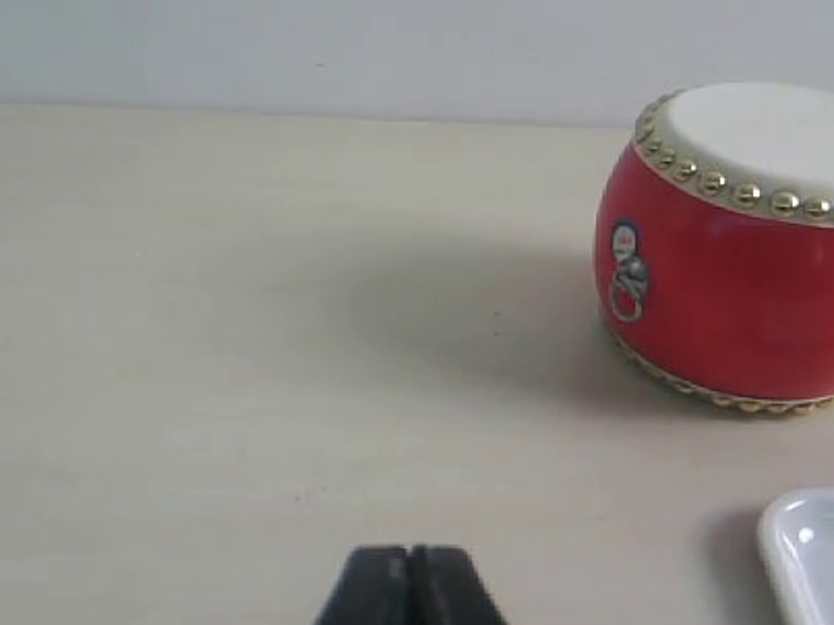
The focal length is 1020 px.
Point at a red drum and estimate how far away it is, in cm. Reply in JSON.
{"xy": [772, 228], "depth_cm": 38.2}
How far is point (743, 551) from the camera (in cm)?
37.4
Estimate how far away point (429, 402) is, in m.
0.434
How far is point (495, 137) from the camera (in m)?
0.669
